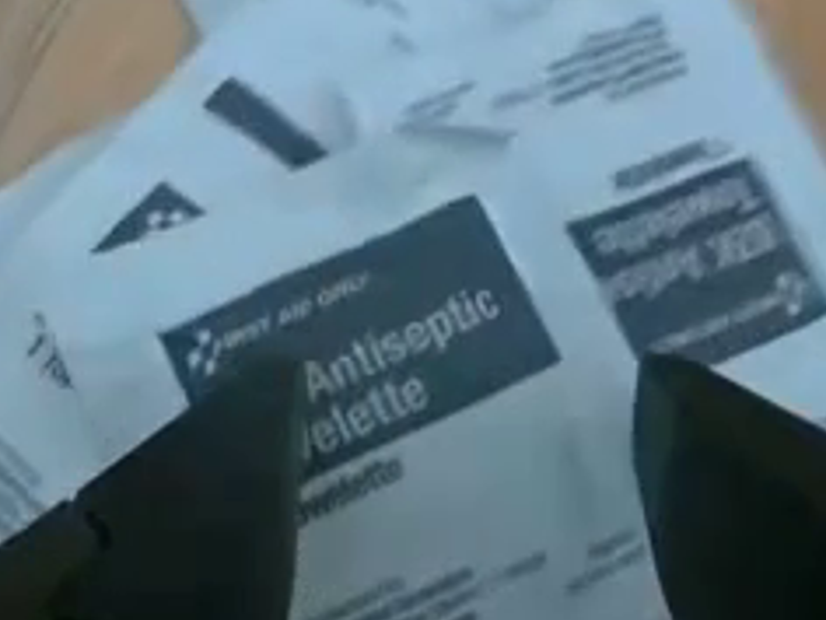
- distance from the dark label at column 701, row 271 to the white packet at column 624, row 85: 0.025 metres
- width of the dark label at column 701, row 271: 0.023 metres
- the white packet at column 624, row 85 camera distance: 0.140 metres
